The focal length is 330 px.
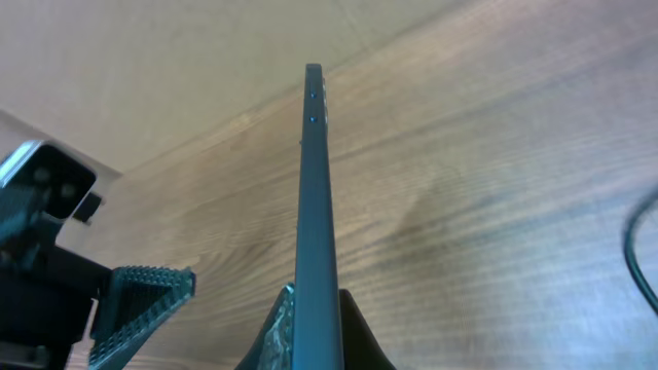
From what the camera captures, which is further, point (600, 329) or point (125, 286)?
point (125, 286)

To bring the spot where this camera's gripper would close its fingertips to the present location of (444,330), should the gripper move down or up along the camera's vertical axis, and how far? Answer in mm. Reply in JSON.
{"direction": "down", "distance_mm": 68}

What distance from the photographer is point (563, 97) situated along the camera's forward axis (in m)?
0.260

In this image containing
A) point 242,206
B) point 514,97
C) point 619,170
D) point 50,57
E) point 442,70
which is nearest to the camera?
point 619,170

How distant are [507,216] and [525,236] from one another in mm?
20

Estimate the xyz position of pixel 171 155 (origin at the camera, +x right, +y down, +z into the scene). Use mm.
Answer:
(-315, -57, 678)

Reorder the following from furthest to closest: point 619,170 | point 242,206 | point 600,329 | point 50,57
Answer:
point 50,57, point 242,206, point 619,170, point 600,329

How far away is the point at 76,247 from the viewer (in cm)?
75.2

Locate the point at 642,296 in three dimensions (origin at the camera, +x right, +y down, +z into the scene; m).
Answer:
(0.174, 0.062, 0.183)

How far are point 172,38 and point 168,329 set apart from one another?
0.385m

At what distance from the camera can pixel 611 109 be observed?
23.6 cm

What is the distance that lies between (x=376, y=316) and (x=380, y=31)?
13.35 inches

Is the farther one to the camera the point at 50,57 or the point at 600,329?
the point at 50,57

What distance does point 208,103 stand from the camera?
1.817 feet

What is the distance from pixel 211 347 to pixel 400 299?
222mm

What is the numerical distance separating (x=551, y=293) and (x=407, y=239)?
0.106m

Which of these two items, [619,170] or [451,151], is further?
[451,151]

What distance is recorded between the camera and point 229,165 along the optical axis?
0.516 meters

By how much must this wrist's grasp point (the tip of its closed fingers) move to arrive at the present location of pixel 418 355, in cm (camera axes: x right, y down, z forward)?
(6.6, 8.6, 13.9)

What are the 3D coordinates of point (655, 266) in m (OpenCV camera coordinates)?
(0.184, 0.046, 0.185)

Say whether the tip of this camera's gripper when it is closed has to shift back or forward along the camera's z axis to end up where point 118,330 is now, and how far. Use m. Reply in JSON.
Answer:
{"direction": "forward", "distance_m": 0.103}

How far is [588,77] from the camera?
256 mm

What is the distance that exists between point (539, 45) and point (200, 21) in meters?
0.389

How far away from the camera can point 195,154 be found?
61.0 centimetres

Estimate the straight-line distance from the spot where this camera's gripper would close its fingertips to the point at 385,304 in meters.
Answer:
0.189

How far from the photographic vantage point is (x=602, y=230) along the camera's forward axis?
206mm

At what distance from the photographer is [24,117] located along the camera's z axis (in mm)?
632
